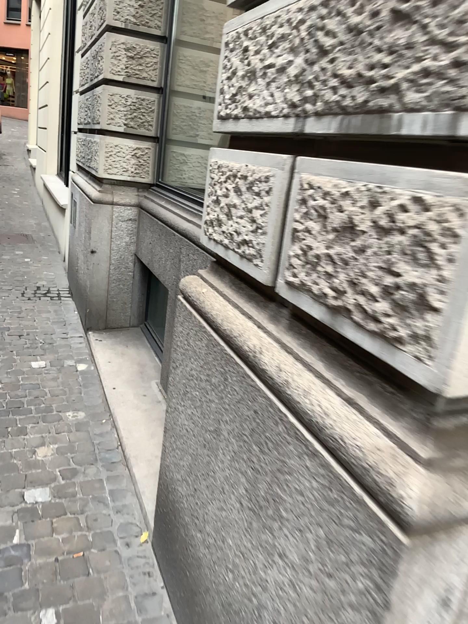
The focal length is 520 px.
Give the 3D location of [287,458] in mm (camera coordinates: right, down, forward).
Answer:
(99, 277, 941)

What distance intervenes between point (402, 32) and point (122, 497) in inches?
76.3

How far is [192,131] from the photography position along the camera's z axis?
12.2 feet

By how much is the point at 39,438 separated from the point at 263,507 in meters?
1.74

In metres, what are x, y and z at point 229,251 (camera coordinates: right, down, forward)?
(-0.01, -0.14, 1.33)

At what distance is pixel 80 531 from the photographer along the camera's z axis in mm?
1890

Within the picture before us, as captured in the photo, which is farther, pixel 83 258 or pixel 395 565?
pixel 83 258

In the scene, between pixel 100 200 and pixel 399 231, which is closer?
pixel 399 231

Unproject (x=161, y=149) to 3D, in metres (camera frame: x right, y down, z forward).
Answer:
(-0.50, -1.09, 3.63)

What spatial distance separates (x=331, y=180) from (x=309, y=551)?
0.63m

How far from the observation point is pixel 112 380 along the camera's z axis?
3107 millimetres

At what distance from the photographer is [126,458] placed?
238 centimetres

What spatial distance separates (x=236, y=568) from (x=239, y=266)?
0.69 m

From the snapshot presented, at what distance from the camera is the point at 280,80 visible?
3.57 feet

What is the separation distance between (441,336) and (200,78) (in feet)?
11.3

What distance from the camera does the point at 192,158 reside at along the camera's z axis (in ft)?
12.3

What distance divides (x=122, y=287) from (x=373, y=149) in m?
3.14

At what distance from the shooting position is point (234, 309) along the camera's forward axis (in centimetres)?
127

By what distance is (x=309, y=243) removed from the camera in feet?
3.14

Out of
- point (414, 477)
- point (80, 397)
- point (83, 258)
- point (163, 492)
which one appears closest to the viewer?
point (414, 477)

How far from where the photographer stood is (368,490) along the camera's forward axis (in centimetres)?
73

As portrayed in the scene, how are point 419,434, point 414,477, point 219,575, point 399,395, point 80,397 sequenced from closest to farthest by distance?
point 414,477, point 419,434, point 399,395, point 219,575, point 80,397

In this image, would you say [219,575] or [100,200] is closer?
[219,575]
